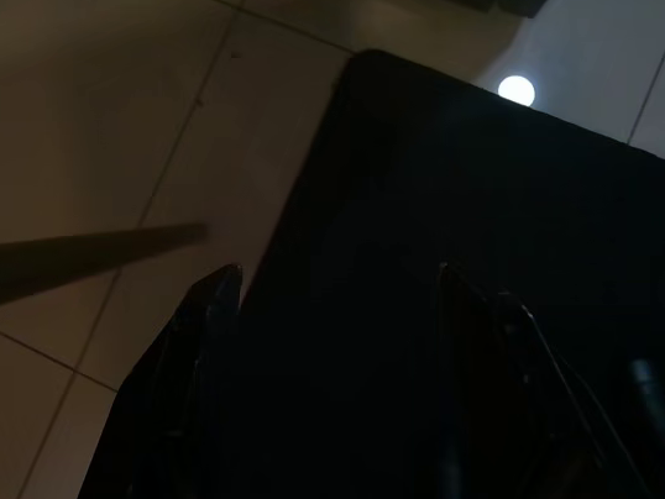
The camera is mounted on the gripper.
Need depth of the spot at pixel [14, 12] from the camera. I need it in cm. Answer: 78.8
How far does the camera sit from the spot at pixel [333, 53]? I need it in cm. Answer: 73.9
What is the true 3D distance from the spot at pixel [333, 53] to the spot at pixel [14, 12]? I need it in cm. Answer: 54.6
What's the camera depth reading for the spot at pixel [538, 19]? I need it in cm. Answer: 71.2
I'd like the distance from the camera to the spot at pixel [580, 95]. I need it in cm. Answer: 70.3
please estimate depth for the spot at pixel [514, 6]
I need it in cm. Answer: 69.4
In this photo, does the spot at pixel [519, 36] lie less than 30 cm from the point the shot was taken from? Answer yes or no. Answer: No
The spot at pixel [514, 6] from the spot at pixel [137, 35], distance? I need it in cm. Answer: 57.6
